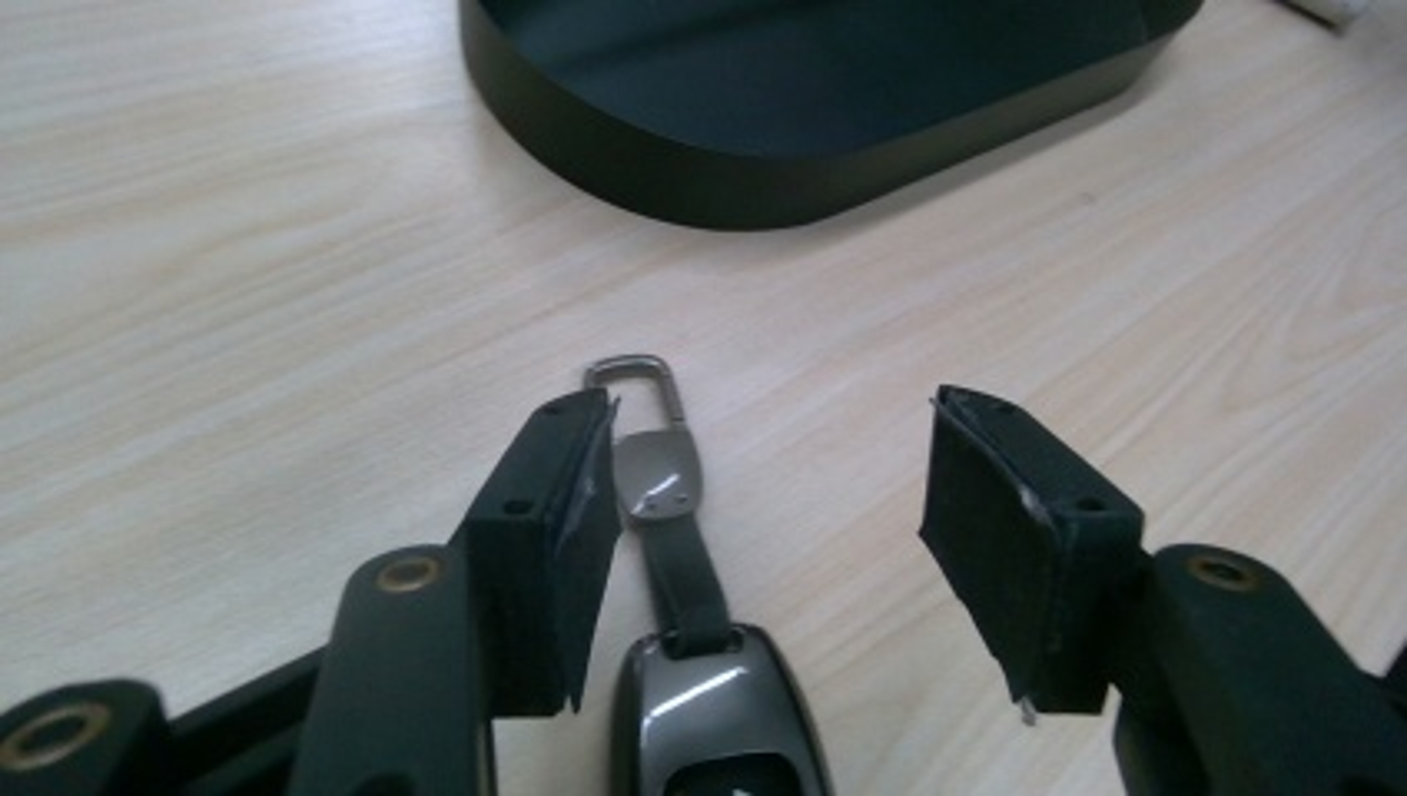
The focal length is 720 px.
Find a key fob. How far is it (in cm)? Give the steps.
Pixel: (715, 734)
Opposite edges: (618, 709), (804, 709)
Apparent span = 804 - 618 = 186 px
True span ~ 3.3 cm
Distance from the camera = focal length * true span / apparent span = 720 * 3.3 / 186 = 12.8 cm
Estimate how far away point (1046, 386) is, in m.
0.202
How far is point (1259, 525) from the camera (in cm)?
19.6
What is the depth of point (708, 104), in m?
0.222
